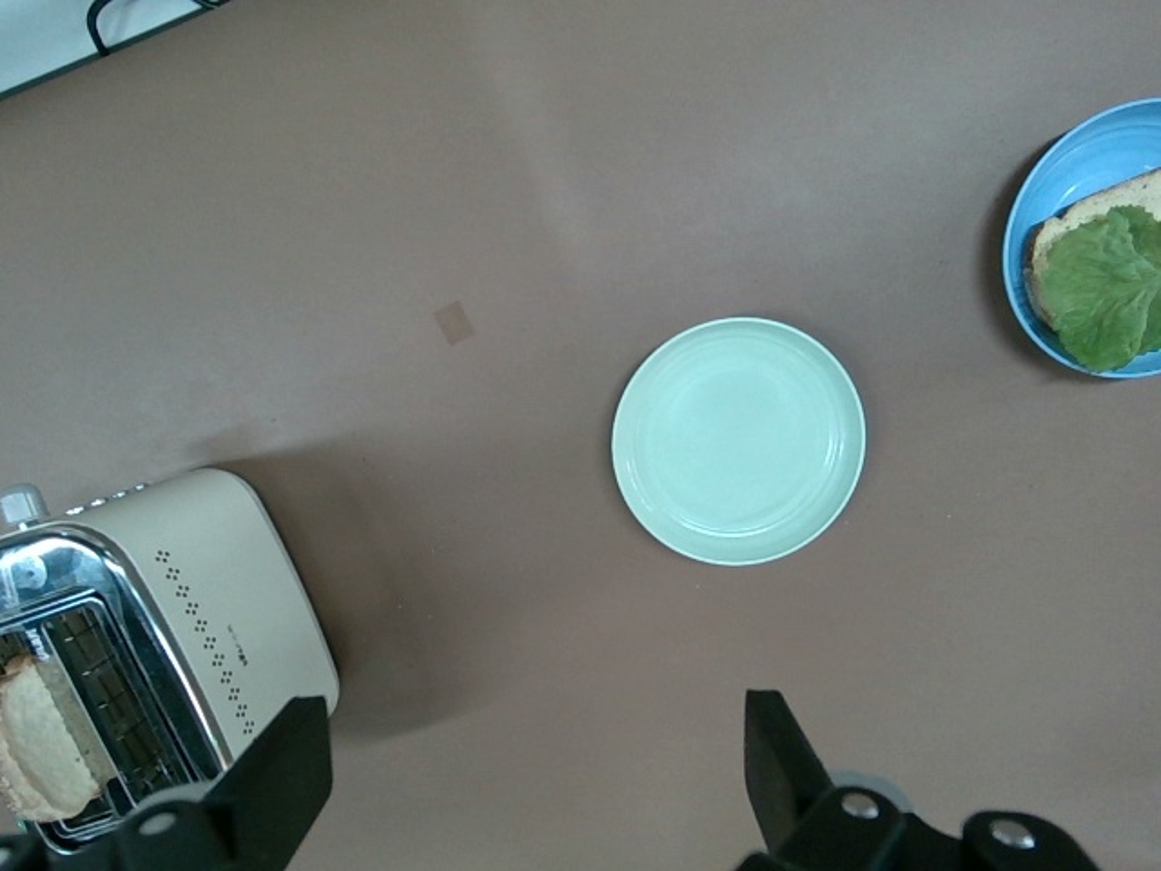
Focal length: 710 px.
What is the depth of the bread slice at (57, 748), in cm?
41.3
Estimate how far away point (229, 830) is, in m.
0.111
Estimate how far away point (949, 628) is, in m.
0.599
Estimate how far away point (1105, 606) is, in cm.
58.9
